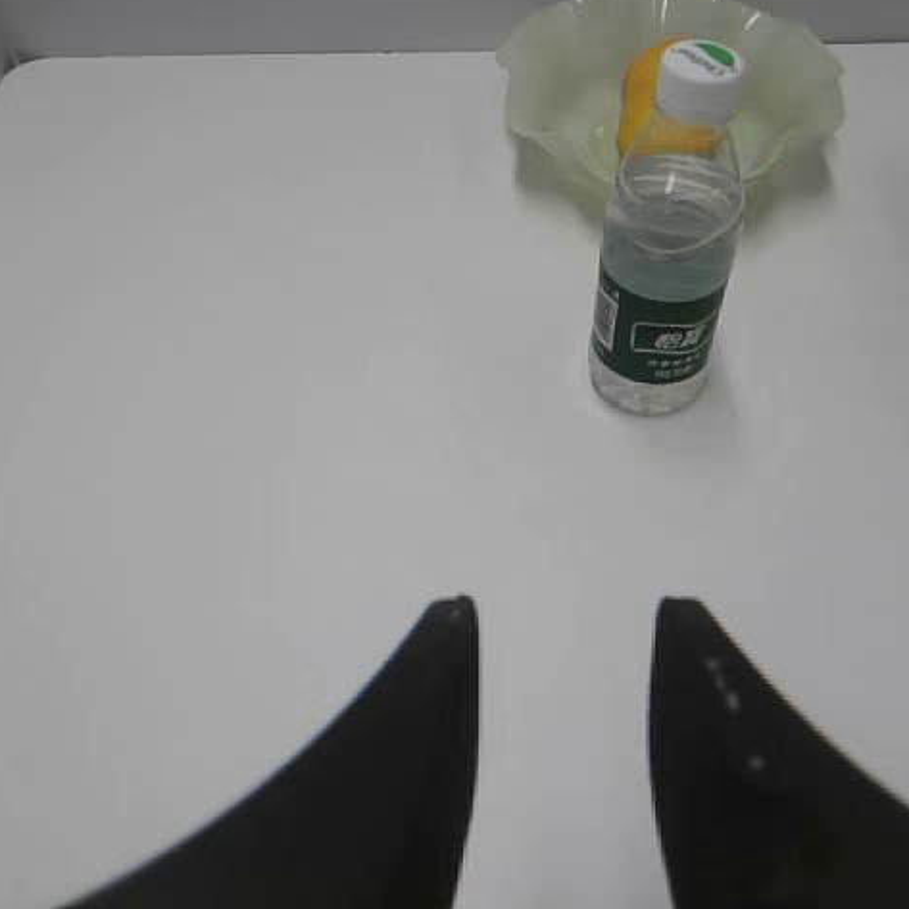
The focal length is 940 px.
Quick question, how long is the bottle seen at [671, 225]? 16.7 cm
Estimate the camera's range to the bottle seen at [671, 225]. 37.2 cm
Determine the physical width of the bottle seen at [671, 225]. 5.5 cm
